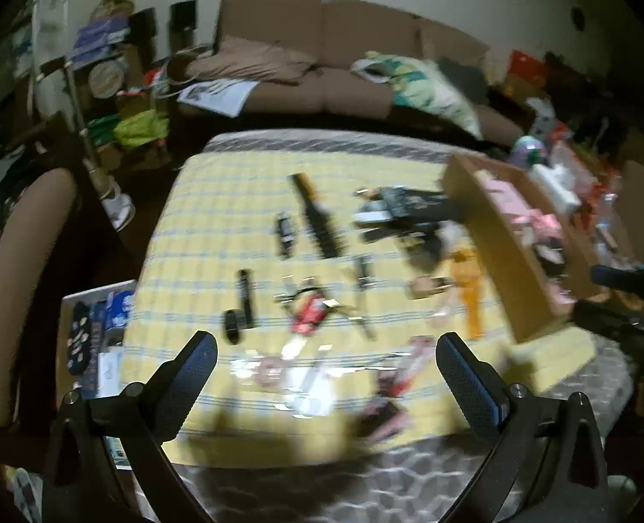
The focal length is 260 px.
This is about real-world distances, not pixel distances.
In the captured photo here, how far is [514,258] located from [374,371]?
0.822 feet

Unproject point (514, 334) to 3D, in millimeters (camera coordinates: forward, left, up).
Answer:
(292, -275, -105)

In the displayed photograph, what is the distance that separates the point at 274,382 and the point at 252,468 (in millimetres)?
95

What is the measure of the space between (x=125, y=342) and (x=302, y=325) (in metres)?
0.220

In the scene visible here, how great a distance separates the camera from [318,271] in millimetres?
331

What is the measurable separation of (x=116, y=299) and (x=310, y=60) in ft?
4.319

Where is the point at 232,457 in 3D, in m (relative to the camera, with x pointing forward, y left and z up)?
(0.186, 0.084, -0.184)

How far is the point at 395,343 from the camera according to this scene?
11.01 inches

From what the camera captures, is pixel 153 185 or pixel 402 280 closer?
pixel 402 280

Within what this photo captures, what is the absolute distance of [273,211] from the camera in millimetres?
391

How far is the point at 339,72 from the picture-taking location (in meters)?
1.088

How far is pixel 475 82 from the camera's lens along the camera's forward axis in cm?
115.5

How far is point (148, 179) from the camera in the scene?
3.435ft

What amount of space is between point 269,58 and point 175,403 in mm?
1210

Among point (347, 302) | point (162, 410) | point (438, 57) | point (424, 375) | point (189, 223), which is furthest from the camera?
point (438, 57)

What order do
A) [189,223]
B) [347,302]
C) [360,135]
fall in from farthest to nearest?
[360,135], [189,223], [347,302]

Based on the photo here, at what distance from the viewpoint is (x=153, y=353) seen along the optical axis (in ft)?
0.778

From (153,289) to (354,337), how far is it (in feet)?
0.838

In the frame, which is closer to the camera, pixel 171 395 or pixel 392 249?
pixel 171 395

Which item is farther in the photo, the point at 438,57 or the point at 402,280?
the point at 438,57

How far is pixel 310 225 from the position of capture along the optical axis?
37.0 cm

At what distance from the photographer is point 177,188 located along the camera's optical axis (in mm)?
412

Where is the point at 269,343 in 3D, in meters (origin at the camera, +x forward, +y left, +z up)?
(0.267, 0.056, -0.088)
